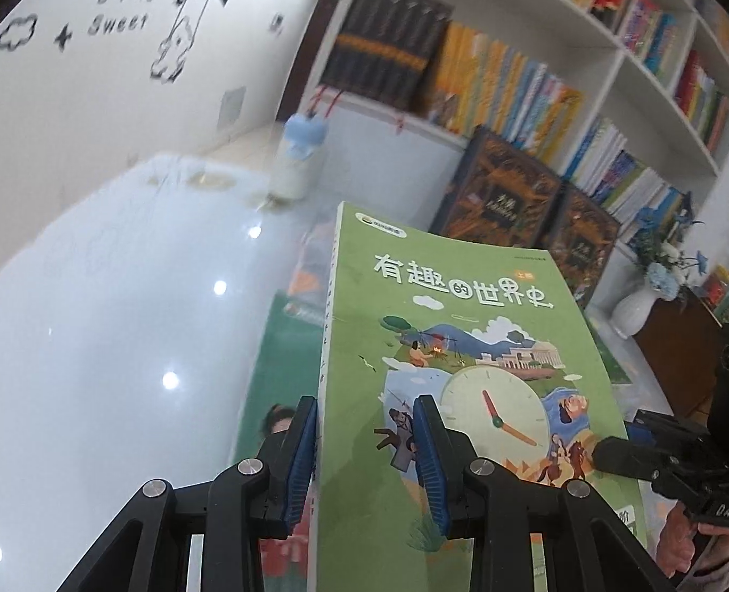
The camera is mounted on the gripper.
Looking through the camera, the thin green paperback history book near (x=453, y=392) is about 13.9cm away.
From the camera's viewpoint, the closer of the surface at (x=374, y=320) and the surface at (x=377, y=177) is the surface at (x=374, y=320).
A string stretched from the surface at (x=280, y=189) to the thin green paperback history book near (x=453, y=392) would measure 45.3cm.
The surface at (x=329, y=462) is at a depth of 9.9cm.
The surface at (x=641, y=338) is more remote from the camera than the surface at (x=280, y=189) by 19.1cm.
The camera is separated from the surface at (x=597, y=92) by 42.8cm.
